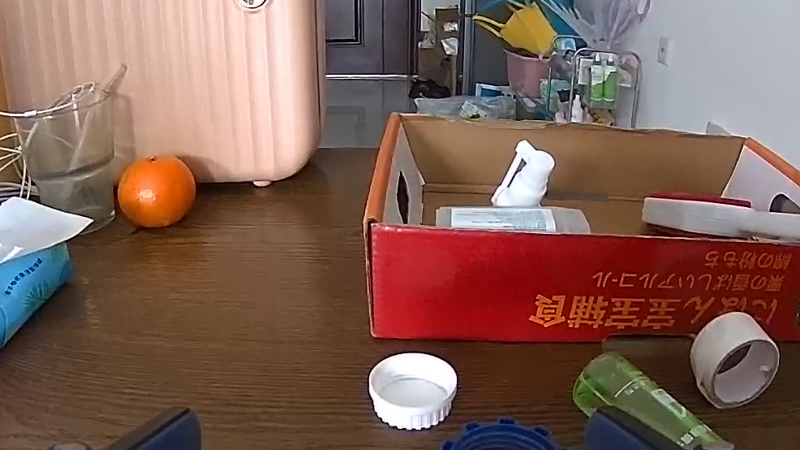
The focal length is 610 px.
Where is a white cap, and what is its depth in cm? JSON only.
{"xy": [411, 388], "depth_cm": 28.3}
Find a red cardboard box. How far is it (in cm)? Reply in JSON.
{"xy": [608, 281], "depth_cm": 30.8}
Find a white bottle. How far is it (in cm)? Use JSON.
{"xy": [523, 179], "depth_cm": 33.8}
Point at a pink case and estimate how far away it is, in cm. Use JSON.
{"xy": [172, 45], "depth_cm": 46.0}
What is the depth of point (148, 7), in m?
0.44
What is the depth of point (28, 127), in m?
0.43
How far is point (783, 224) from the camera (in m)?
0.30
